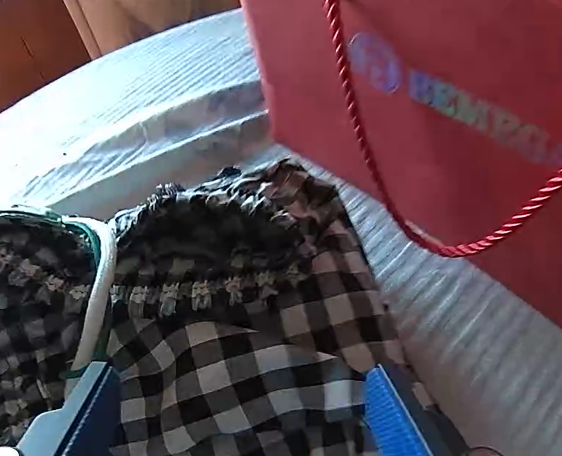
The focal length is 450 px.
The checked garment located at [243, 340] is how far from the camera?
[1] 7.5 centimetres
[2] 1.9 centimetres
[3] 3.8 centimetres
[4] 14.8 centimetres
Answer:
4
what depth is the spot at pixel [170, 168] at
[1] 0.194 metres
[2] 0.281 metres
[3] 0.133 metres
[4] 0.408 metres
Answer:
2
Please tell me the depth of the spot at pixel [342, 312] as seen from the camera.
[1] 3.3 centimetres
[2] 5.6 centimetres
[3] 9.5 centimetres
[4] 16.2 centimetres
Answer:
4
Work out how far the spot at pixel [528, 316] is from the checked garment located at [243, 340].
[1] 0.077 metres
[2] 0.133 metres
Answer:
2
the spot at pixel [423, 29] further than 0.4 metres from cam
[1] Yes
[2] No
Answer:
2
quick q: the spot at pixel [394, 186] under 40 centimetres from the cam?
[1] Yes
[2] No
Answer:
1
